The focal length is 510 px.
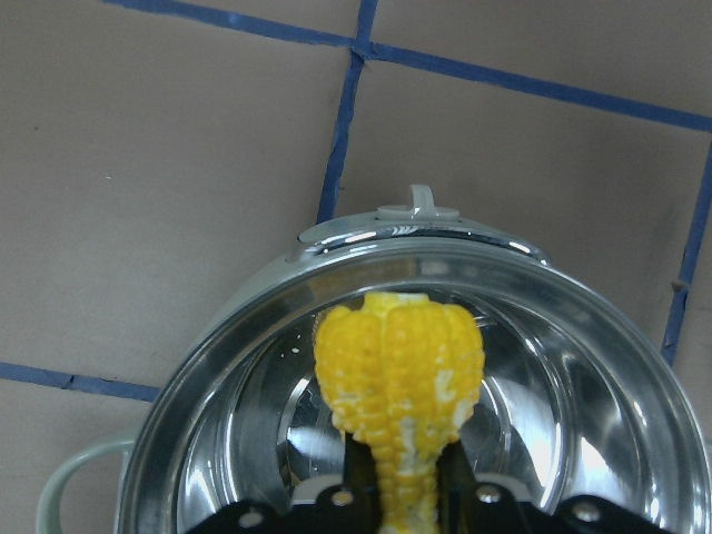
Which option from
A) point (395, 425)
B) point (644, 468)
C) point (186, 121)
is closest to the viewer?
point (395, 425)

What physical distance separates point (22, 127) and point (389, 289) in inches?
9.99

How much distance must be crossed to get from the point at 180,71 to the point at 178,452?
0.219 meters

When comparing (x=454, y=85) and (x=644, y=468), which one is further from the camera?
(x=454, y=85)

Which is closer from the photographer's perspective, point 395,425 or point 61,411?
point 395,425

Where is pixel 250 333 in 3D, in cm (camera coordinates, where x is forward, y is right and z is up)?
(19.7, -4.2, -2.6)

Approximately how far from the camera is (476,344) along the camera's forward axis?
0.154 metres

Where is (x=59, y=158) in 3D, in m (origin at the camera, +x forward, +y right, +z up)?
(0.308, -0.181, 0.065)

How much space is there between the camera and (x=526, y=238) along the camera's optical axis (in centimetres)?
32.7

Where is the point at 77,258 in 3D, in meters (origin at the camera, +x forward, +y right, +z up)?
(0.314, -0.173, 0.004)

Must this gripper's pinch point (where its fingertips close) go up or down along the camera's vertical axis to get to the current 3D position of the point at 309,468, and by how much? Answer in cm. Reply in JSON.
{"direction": "down", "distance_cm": 5.0}

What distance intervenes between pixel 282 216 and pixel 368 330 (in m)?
0.181

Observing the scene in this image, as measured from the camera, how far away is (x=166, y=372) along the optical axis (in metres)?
0.324

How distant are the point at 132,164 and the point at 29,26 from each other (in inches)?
3.86

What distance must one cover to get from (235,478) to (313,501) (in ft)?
0.499

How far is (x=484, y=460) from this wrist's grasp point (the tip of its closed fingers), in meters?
0.135

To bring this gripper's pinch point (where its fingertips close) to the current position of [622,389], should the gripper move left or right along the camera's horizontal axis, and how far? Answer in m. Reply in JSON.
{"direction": "right", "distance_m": 0.097}

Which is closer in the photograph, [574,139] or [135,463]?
[135,463]

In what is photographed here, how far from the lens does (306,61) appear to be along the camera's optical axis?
1.016 ft

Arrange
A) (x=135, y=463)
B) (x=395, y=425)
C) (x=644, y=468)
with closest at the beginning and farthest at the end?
(x=395, y=425) → (x=135, y=463) → (x=644, y=468)

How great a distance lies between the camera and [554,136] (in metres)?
0.322

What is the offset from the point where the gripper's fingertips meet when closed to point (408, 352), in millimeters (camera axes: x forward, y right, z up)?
(-14, 2, 34)

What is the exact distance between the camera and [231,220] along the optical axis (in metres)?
0.317

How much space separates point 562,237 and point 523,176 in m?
0.047

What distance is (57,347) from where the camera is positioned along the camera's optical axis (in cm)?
31.9

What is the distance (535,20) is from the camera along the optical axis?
1.031 feet

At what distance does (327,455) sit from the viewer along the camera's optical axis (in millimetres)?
276
